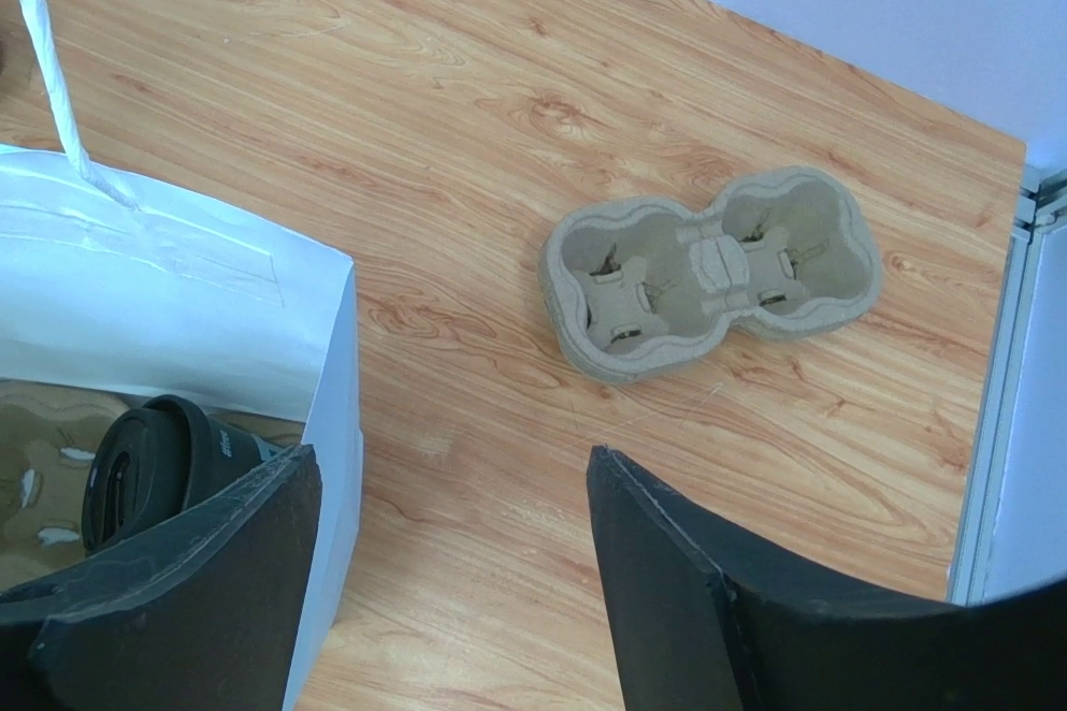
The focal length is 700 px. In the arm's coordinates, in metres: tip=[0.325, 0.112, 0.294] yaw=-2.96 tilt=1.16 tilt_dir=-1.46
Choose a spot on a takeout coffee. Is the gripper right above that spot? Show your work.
Takeout coffee: at (158, 472)
Where the gripper would land: (386, 537)
Offset right in the image ≈ -0.101 m
Offset up in the image ≈ 0.019 m
Image right, in the arm's axes = (cos(yaw), sin(yaw)) = (cos(-2.96), sin(-2.96)) = (-0.984, -0.181)
Image up, in the arm's axes = (-sin(yaw), cos(yaw)) = (0.181, -0.984)
Move = offset right × image right + offset up × image up = -0.101 × (-0.984, -0.181) + 0.019 × (0.181, -0.984) = (0.103, 0.000) m
New position = tip + move = (0.325, 0.112) + (0.103, 0.000) = (0.428, 0.112) m
Distance to move = √(0.103² + 0.000²) = 0.103 m
Lined up (within 0.02 m)? 0.103 ≥ 0.02, so no
